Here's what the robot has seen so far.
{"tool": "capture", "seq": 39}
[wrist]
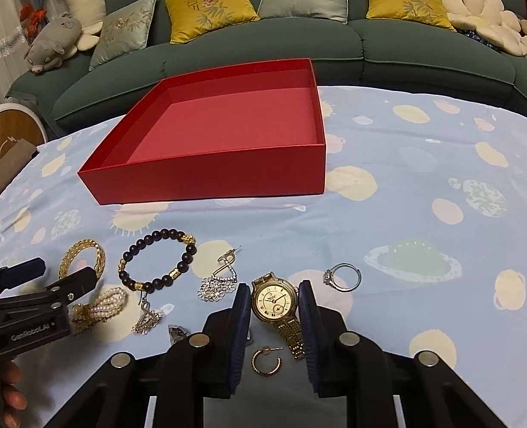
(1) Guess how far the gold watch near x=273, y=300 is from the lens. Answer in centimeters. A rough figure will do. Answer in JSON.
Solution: {"estimate_cm": 12}
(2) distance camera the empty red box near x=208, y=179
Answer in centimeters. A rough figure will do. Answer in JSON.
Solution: {"estimate_cm": 21}
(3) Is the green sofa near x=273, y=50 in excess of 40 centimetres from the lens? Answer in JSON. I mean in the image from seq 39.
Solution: {"estimate": true}
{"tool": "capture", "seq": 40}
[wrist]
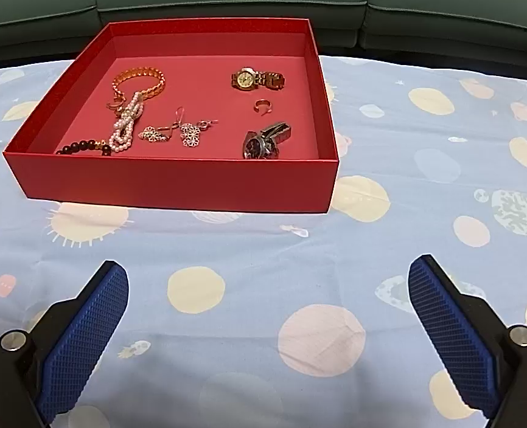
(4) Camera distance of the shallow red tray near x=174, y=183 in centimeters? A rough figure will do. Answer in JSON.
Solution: {"estimate_cm": 24}
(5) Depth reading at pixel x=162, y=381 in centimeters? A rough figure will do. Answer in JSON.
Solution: {"estimate_cm": 18}
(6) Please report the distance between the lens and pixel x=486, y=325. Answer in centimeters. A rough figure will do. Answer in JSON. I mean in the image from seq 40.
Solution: {"estimate_cm": 7}
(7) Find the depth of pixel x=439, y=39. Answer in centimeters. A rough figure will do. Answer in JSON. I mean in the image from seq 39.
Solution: {"estimate_cm": 64}
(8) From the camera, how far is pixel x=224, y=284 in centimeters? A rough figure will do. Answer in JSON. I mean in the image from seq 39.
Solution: {"estimate_cm": 17}
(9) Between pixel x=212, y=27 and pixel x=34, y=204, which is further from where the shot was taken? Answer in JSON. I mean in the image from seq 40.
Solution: {"estimate": "pixel x=212, y=27"}
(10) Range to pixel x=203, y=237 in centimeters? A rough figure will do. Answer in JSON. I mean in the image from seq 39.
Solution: {"estimate_cm": 20}
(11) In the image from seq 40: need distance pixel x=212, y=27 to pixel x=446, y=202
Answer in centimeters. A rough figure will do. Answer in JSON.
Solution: {"estimate_cm": 31}
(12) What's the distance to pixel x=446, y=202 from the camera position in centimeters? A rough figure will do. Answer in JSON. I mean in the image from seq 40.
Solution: {"estimate_cm": 26}
